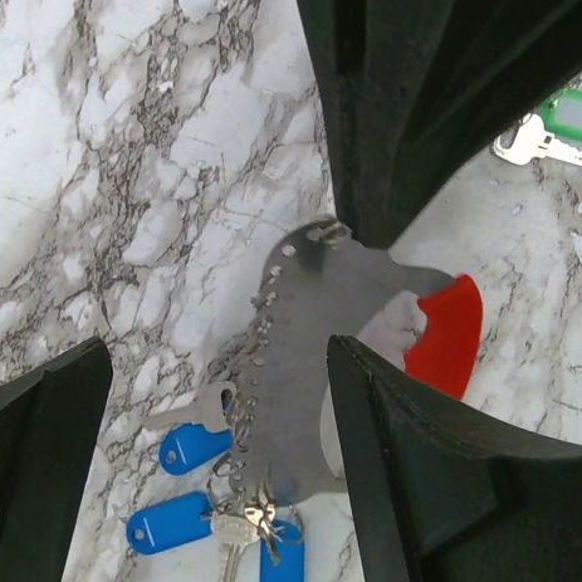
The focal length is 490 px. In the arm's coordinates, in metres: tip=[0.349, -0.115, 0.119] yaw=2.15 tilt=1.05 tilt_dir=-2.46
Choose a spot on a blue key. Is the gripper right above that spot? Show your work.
Blue key: at (177, 522)
Going straight down, the gripper lands at: (262, 357)
Offset right in the image ≈ -0.042 m
Offset up in the image ≈ -0.079 m
Image right, in the arm's axes = (cos(yaw), sin(yaw)) = (cos(2.15), sin(2.15)) = (-0.547, 0.837)
Image up, in the arm's axes = (-sin(yaw), cos(yaw)) = (-0.837, -0.547)
Move = offset right · image right + offset up · image up = -0.042 · (-0.547, 0.837) + (-0.079) · (-0.837, -0.547) = (0.089, 0.008) m
New position = tip + move = (0.349, -0.115) + (0.089, 0.008) = (0.438, -0.107) m
Distance to move = √(0.089² + 0.008²) = 0.089 m
Lined up (within 0.02 m)? 0.089 ≥ 0.02, so no
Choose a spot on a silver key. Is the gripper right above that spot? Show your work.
Silver key: at (205, 411)
Going straight down, the gripper lands at: (262, 357)
Offset right in the image ≈ -0.028 m
Offset up in the image ≈ -0.027 m
Image right, in the arm's axes = (cos(yaw), sin(yaw)) = (cos(2.15), sin(2.15)) = (-0.547, 0.837)
Image up, in the arm's axes = (-sin(yaw), cos(yaw)) = (-0.837, -0.547)
Move = offset right · image right + offset up · image up = -0.028 · (-0.547, 0.837) + (-0.027) · (-0.837, -0.547) = (0.038, -0.009) m
New position = tip + move = (0.349, -0.115) + (0.038, -0.009) = (0.387, -0.124) m
Distance to move = √(0.038² + (-0.009)²) = 0.039 m
Lined up (within 0.02 m)? 0.039 ≥ 0.02, so no
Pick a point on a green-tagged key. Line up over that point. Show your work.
Green-tagged key: at (573, 113)
Going straight down, the gripper lands at: (262, 357)
Offset right in the image ≈ 0.153 m
Offset up in the image ≈ 0.115 m
Image right, in the arm's axes = (cos(yaw), sin(yaw)) = (cos(2.15), sin(2.15)) = (-0.547, 0.837)
Image up, in the arm's axes = (-sin(yaw), cos(yaw)) = (-0.837, -0.547)
Move = offset right · image right + offset up · image up = 0.153 · (-0.547, 0.837) + 0.115 · (-0.837, -0.547) = (-0.180, 0.065) m
New position = tip + move = (0.349, -0.115) + (-0.180, 0.065) = (0.169, -0.050) m
Distance to move = √((-0.180)² + 0.065²) = 0.191 m
Lined up before the move (within 0.02 m)? 0.191 ≥ 0.02, so no
